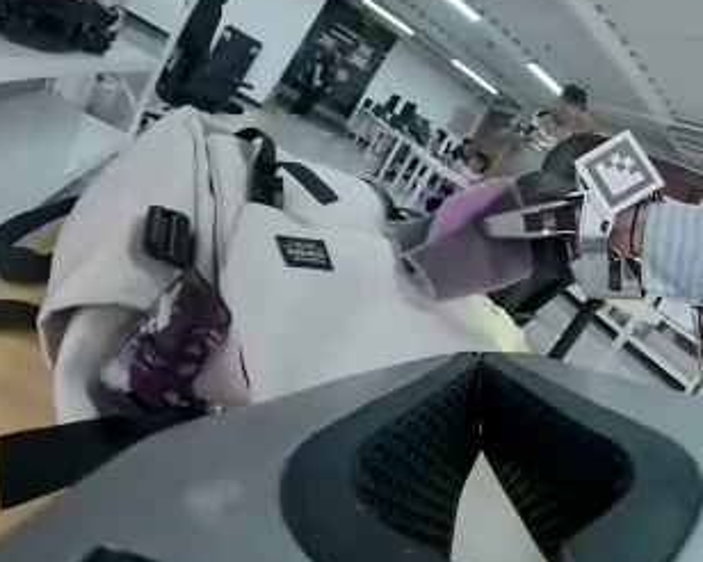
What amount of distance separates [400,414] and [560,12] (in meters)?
4.010

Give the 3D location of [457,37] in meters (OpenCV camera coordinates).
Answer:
(1.222, -3.166, 3.643)

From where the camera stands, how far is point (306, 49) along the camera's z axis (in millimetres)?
4195

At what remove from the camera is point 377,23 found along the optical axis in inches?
154.38

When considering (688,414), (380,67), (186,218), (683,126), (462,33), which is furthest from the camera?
(380,67)

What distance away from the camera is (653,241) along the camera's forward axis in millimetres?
242

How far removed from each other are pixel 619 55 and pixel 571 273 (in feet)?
12.000

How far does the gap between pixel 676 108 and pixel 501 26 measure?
253.5cm

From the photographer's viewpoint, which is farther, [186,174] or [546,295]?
[546,295]

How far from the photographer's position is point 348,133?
461.1 centimetres

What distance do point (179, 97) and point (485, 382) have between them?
2.575m

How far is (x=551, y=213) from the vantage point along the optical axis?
0.980 feet

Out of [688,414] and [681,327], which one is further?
[681,327]

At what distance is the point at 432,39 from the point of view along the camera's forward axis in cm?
374.4

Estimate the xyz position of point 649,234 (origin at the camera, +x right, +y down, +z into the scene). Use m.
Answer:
(0.274, -0.029, 0.245)

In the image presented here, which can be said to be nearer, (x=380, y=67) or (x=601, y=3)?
(x=601, y=3)

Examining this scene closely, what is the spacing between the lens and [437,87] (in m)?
4.056

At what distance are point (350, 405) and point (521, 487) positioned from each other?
56 millimetres

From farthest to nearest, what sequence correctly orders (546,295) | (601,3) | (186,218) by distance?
1. (601,3)
2. (546,295)
3. (186,218)

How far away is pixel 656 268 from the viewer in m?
0.248

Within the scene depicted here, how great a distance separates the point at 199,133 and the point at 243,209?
85 millimetres

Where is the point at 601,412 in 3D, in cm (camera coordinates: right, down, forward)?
(5.2, 3.3, 6.5)

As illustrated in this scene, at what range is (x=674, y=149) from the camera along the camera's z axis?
2827 millimetres
